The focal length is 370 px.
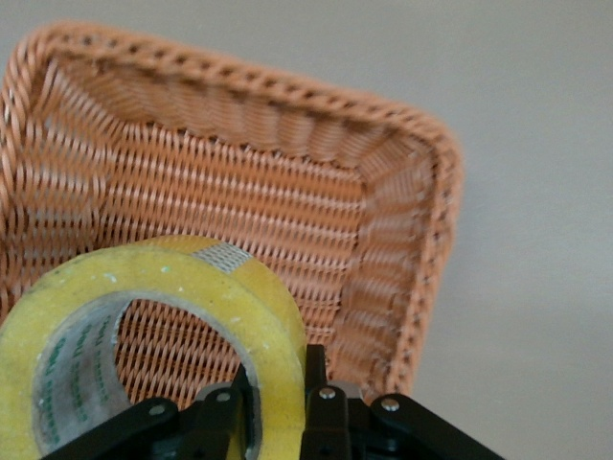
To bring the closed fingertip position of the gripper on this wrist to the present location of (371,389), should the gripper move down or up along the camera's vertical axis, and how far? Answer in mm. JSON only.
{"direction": "down", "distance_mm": 37}

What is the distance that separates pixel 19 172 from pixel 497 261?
0.31m

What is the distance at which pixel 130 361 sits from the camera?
24.8 centimetres

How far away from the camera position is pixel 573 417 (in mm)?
292

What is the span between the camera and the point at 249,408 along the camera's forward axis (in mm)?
126

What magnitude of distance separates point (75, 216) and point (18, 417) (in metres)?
0.13

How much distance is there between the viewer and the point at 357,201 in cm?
26.0

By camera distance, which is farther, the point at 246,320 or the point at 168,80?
the point at 168,80

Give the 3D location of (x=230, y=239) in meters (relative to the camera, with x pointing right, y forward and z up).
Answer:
(-0.053, 0.251, -0.005)

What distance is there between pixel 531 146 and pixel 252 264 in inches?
9.48

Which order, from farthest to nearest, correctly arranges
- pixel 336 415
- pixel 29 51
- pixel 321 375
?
pixel 29 51 > pixel 321 375 > pixel 336 415

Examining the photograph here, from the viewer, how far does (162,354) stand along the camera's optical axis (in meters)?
0.25

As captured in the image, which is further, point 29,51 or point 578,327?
point 578,327

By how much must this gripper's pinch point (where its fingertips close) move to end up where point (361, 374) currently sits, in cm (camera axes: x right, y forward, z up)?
(4.4, 7.1, -3.1)

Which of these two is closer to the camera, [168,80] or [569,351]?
[168,80]

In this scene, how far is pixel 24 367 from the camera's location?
12.2 cm

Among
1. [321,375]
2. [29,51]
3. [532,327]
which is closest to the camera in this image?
[321,375]

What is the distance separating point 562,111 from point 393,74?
136 mm

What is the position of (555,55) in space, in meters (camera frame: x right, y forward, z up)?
(0.186, 0.277, 0.133)

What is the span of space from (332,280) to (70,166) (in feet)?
0.58

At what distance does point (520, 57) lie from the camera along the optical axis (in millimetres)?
274

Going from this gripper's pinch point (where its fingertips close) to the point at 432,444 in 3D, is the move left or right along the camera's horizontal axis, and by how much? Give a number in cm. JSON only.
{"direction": "right", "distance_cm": 4.2}

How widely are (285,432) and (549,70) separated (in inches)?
12.12

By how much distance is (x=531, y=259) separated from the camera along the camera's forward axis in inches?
11.10

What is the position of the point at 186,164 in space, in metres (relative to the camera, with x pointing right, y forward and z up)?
(-0.081, 0.246, 0.045)

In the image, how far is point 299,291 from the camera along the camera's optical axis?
0.849 ft

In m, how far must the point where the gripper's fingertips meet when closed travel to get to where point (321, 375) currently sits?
0.04
